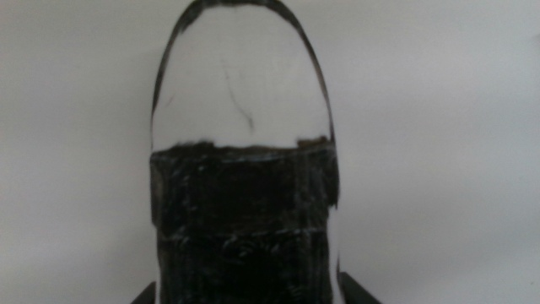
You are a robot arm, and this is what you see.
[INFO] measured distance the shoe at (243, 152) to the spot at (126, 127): 6 cm
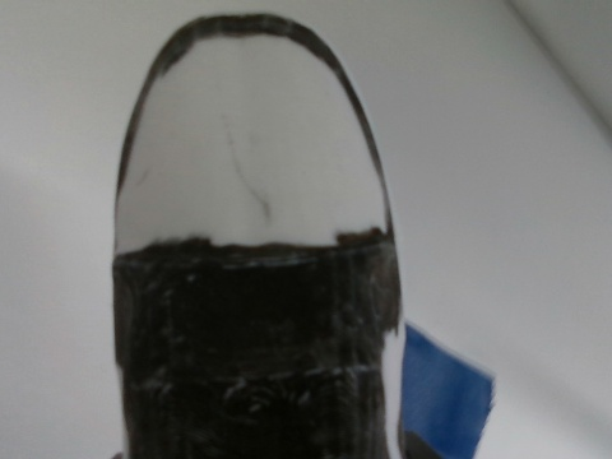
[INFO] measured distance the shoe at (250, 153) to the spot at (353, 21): 13 cm
